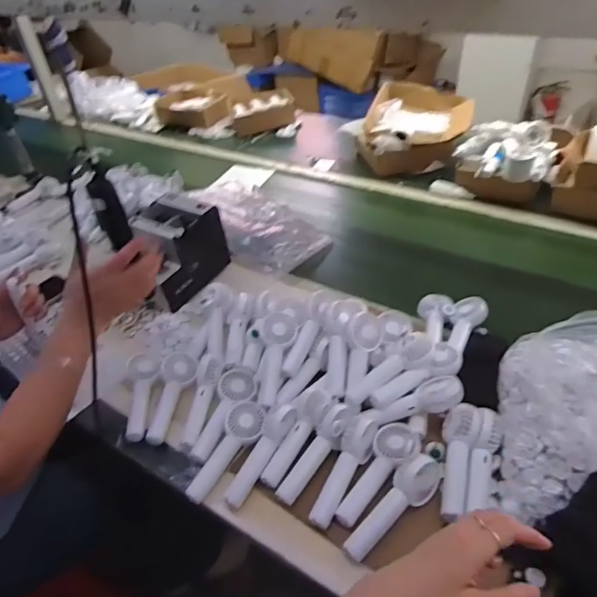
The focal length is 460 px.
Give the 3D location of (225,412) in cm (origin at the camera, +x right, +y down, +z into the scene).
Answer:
(-10.4, 16.2, 65.2)

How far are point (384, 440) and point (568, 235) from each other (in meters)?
0.71

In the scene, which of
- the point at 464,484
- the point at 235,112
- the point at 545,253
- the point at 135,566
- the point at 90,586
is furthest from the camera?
the point at 235,112

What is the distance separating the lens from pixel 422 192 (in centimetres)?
112.2

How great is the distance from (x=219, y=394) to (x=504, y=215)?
2.600 ft

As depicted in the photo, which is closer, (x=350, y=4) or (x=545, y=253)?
(x=350, y=4)

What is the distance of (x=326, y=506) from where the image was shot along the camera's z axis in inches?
21.55

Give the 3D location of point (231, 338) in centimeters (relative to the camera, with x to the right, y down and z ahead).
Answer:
(-10.8, 6.4, 74.2)

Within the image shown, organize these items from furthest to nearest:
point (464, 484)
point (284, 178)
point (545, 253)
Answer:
point (284, 178), point (545, 253), point (464, 484)

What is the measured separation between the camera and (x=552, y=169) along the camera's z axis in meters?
1.07

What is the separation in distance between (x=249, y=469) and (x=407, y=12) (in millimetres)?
591

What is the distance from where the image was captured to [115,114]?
1.79 m

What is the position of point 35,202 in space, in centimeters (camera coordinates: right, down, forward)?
(-74.0, -26.9, 129.7)

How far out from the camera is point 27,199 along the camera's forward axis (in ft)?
4.21

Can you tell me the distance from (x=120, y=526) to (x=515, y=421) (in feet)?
2.54

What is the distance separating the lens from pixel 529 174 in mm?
1018

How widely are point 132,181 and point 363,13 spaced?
32.44 inches

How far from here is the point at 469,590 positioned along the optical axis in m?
0.35

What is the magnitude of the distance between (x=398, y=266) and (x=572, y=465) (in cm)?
59.8

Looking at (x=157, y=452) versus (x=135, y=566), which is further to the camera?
(x=135, y=566)

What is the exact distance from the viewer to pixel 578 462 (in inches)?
20.00

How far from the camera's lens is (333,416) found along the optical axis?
0.60 meters

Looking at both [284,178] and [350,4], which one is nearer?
[350,4]
